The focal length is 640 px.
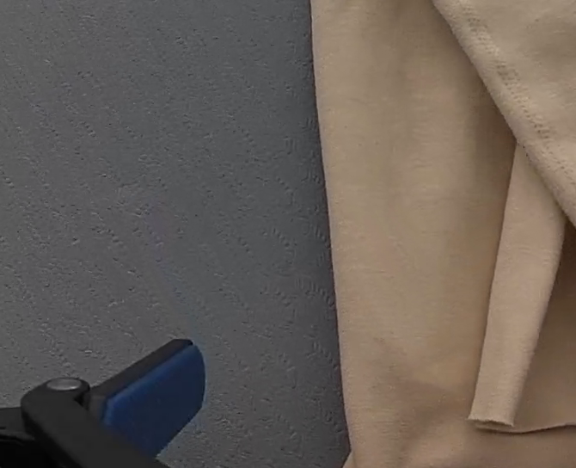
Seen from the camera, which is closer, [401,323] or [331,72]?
[401,323]

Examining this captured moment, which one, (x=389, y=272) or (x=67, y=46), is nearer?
(x=389, y=272)

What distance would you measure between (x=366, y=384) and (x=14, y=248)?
0.393 ft

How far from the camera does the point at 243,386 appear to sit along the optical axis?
0.628 ft

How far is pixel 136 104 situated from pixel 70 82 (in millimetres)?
27

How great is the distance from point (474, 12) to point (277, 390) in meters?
0.138

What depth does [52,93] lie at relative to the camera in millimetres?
215

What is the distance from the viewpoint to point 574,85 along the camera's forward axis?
0.605ft

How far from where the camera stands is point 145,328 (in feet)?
0.638

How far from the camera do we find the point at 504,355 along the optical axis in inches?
6.66

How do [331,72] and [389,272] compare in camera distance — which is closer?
[389,272]

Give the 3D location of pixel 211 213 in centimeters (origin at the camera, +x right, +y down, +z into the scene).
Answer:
(-2.5, -0.6, 20.7)

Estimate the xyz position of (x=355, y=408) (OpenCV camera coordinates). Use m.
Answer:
(0.018, 0.049, 0.176)

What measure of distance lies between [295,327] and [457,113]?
0.282ft

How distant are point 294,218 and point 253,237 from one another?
1.5 centimetres

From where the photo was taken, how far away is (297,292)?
7.92 inches

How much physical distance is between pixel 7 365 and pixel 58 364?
18 mm

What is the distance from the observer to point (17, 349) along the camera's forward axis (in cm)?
18.9

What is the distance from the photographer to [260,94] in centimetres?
22.1

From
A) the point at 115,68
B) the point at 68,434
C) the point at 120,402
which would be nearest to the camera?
the point at 68,434

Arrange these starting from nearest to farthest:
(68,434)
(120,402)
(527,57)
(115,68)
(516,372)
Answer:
(68,434), (120,402), (516,372), (527,57), (115,68)

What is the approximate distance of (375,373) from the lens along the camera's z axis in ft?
0.582

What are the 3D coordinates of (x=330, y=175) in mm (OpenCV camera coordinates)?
(13, -18, 198)
